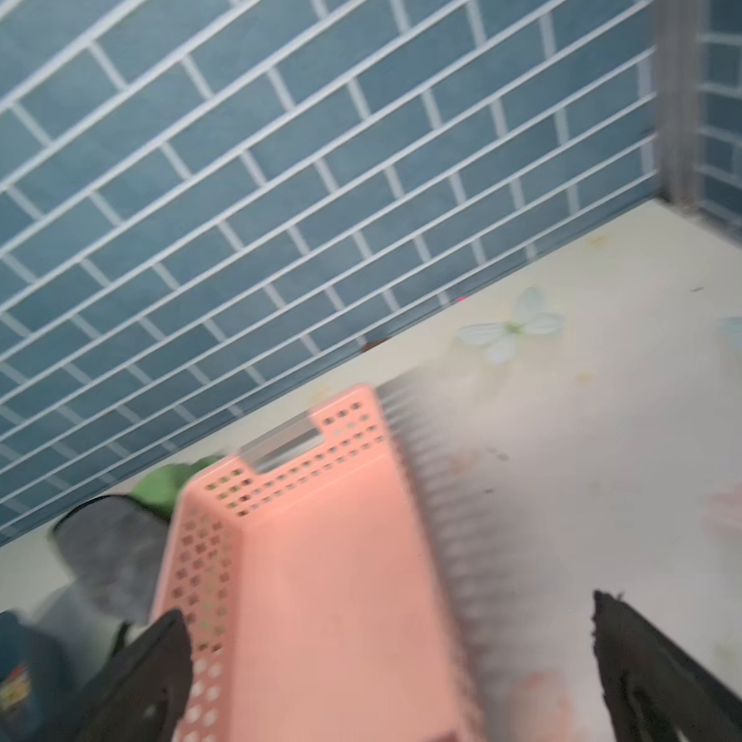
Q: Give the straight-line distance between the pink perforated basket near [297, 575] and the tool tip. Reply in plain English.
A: About 323 millimeters.
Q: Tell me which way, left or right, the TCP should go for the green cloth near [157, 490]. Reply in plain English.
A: Confirmed: left.
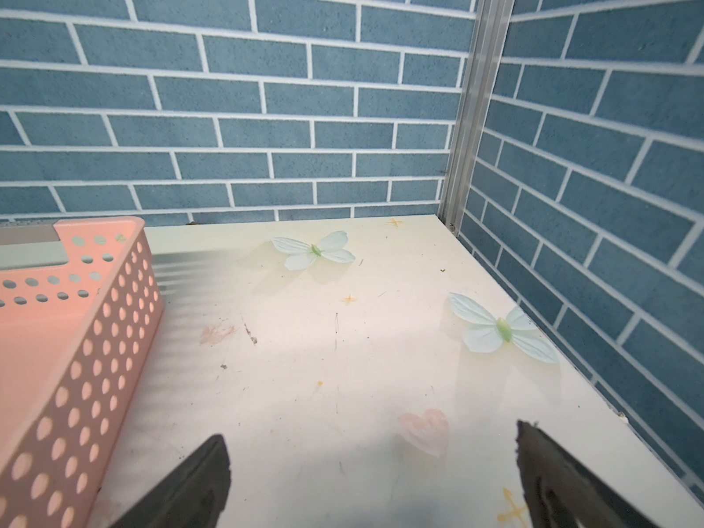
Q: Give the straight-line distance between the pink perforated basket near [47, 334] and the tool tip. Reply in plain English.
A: About 318 millimeters.
